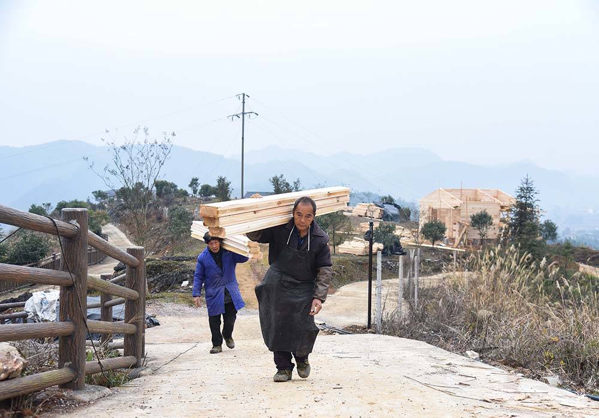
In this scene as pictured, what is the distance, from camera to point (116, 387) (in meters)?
5.11

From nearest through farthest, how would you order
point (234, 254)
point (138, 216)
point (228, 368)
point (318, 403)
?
point (318, 403) → point (228, 368) → point (234, 254) → point (138, 216)

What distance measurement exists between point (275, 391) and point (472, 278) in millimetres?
6119

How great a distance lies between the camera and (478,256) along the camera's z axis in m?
10.5

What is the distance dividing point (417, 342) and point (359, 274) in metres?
15.4

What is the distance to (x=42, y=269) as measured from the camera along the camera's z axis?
413 cm

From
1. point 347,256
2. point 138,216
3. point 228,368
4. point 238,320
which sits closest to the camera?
point 228,368

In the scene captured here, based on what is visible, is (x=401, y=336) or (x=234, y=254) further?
(x=401, y=336)

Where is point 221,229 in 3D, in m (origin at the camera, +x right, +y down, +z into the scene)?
(-0.73, 0.19, 5.45)

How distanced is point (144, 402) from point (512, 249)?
8812 mm

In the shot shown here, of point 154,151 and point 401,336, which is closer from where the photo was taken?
point 401,336

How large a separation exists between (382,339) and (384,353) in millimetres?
1510

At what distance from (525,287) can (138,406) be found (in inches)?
292

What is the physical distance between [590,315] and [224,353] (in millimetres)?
4964

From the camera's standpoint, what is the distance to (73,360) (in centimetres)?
452

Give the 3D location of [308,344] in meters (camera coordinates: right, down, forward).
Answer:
(0.08, 1.31, 5.62)

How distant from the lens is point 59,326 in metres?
4.34

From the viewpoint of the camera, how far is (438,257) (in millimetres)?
27156

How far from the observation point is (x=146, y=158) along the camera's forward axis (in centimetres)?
2102

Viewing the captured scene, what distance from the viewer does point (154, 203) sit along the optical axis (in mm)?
25391

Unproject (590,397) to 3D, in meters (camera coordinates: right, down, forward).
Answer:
(2.89, 1.87, 5.78)

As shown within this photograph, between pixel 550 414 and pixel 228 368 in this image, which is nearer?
pixel 550 414

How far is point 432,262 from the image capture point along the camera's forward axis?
1012 inches
